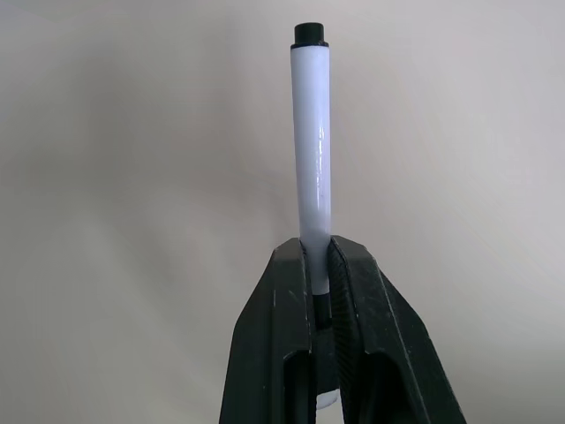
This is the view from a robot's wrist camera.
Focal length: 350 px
**Question:** Estimate the distance between the camera and point (245, 351). Use cm. No need to be exact.
**Answer:** Its depth is about 6 cm.

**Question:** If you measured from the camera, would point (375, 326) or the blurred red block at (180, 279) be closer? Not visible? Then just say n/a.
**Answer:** n/a

**Question:** Quick one: depth of point (357, 304) (cm)? No need to be exact.
**Answer:** About 7 cm from the camera.

